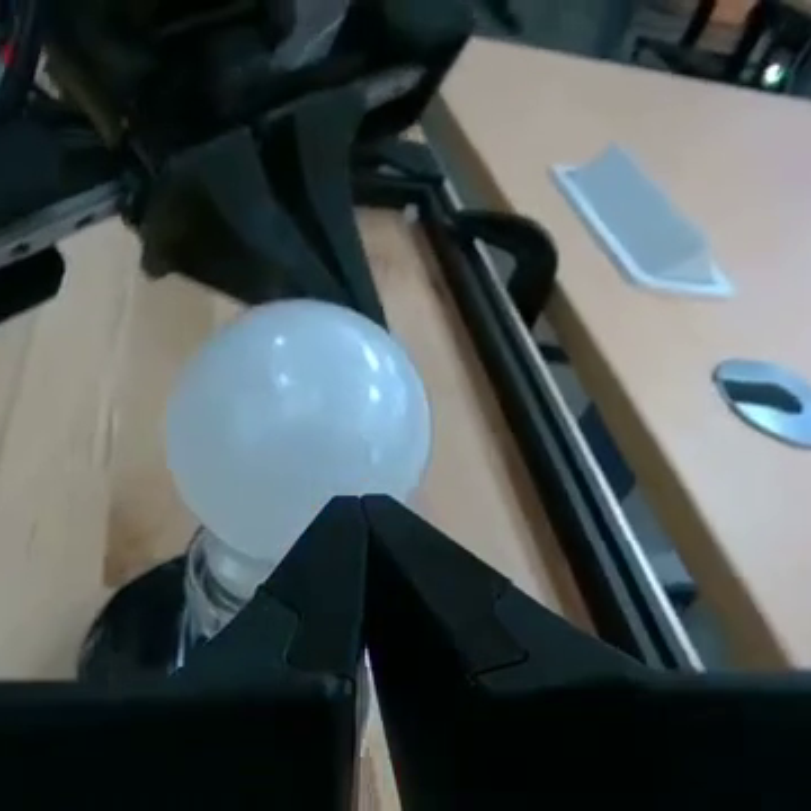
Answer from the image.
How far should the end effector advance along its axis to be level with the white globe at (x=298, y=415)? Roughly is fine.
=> Approx. 3 centimeters.
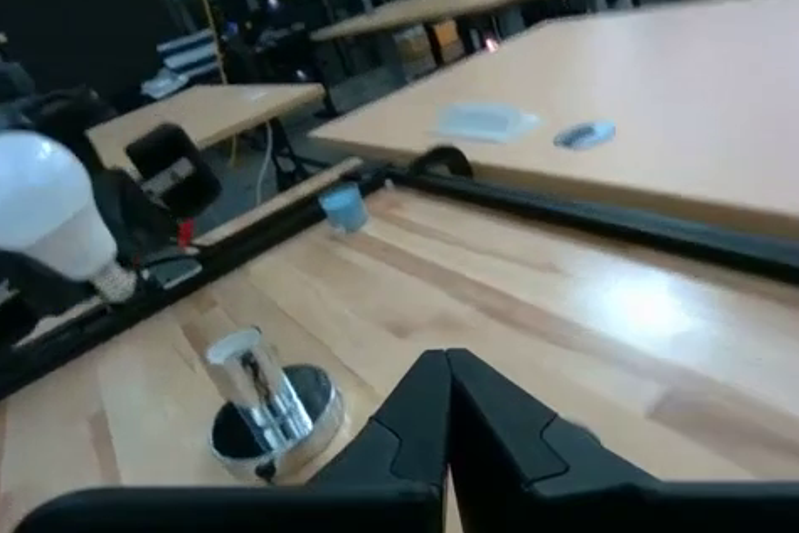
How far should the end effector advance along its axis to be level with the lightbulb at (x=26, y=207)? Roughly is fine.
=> Approx. 16 centimeters.
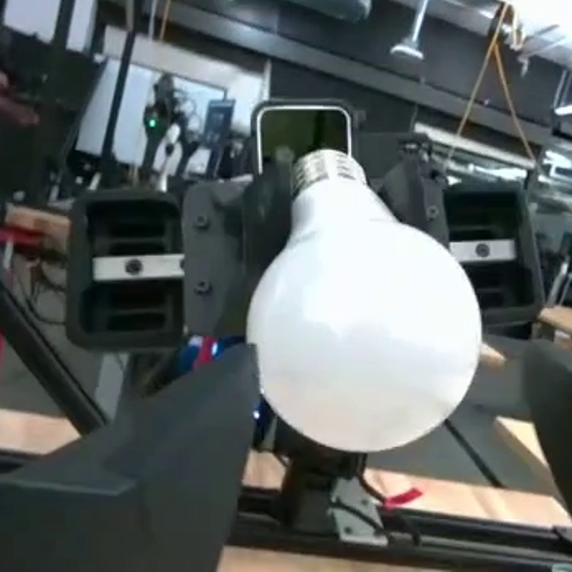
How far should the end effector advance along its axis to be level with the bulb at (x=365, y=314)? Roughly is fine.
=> Approx. 1 centimeter.
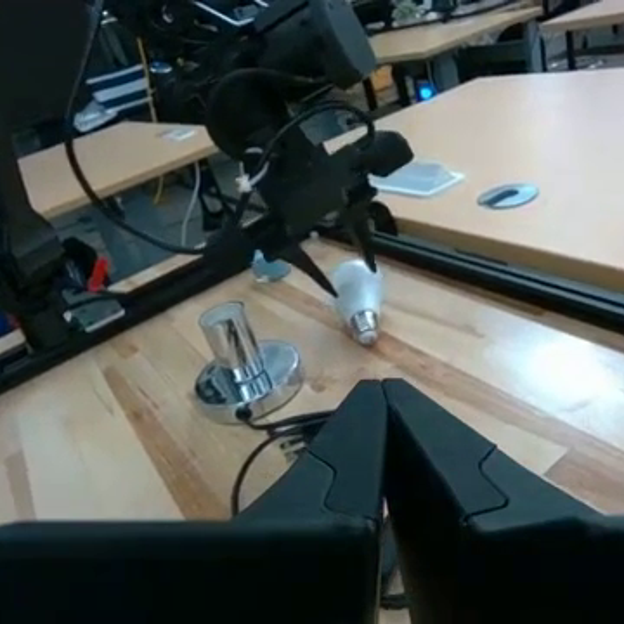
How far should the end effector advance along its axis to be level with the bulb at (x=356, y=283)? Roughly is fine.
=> Approx. 42 centimeters.
